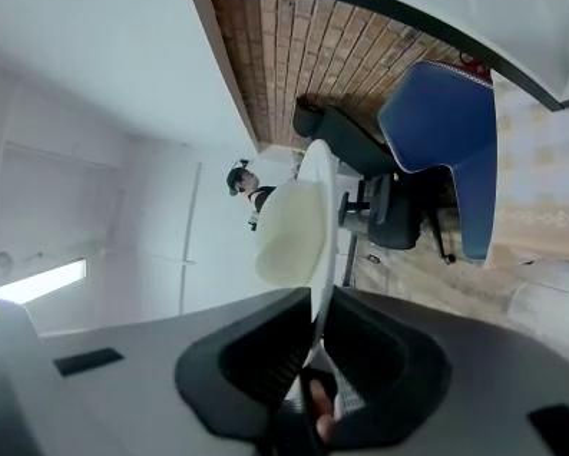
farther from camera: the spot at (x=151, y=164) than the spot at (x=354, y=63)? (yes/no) yes
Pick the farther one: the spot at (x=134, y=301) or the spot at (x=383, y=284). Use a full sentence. Checking the spot at (x=134, y=301) against the spot at (x=383, y=284), the farther from the camera turns out to be the spot at (x=134, y=301).
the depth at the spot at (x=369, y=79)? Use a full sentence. Seen from the camera, the spot at (x=369, y=79) lies at a depth of 75cm.
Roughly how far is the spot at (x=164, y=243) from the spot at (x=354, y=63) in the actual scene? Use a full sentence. A string stretched from the spot at (x=164, y=243) to the spot at (x=354, y=63) would measure 273cm.
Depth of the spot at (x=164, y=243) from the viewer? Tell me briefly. The spot at (x=164, y=243) sits 258cm from the camera.
